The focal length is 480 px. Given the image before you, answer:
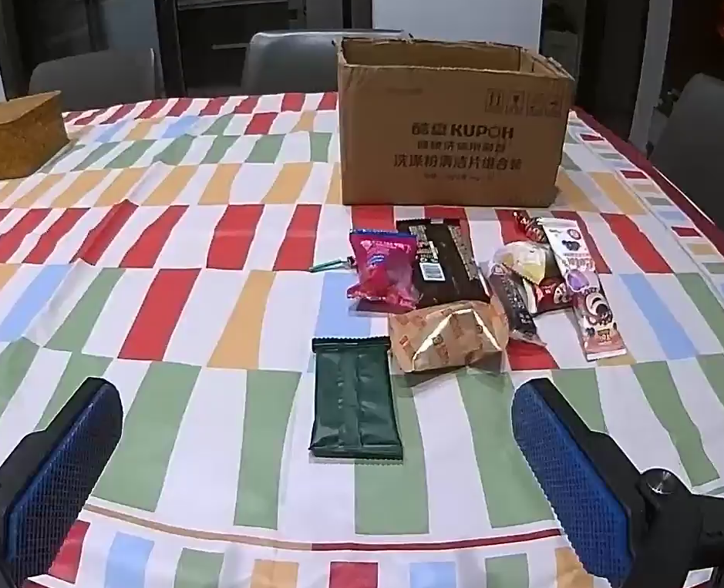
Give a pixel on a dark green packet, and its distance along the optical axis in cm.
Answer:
(354, 406), 28.7 cm

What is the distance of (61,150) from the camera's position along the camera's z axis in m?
0.647

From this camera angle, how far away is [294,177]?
54.9 cm

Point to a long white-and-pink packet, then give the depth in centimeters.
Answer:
[585, 287], 34.9 centimeters

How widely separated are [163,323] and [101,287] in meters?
0.085

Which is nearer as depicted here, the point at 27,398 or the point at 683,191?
the point at 27,398

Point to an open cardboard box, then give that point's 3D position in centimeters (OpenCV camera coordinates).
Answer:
[454, 132], at (9.3, -15.5, 43.9)

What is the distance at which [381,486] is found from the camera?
24.9 cm

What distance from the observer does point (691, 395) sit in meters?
0.290

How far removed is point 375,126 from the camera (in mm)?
434

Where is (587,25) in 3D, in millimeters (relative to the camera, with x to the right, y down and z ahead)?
(1842, -2039, 2999)

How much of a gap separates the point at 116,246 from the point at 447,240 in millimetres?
323

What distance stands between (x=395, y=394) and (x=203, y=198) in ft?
1.095

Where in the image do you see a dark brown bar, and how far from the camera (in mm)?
(442, 260), 393 mm

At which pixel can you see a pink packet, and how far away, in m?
[385,267], 0.364 m

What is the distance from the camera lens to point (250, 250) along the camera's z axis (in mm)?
428

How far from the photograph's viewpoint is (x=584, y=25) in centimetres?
301.3

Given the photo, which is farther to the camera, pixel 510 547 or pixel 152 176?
pixel 152 176

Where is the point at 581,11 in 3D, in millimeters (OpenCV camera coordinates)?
(1813, -2164, 2976)

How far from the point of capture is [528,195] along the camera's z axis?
1.607 ft

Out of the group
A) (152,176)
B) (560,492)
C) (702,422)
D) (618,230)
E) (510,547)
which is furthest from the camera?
(152,176)

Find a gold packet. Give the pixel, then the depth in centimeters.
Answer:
(450, 337), 30.5 centimeters

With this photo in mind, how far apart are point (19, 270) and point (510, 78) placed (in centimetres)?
52.4
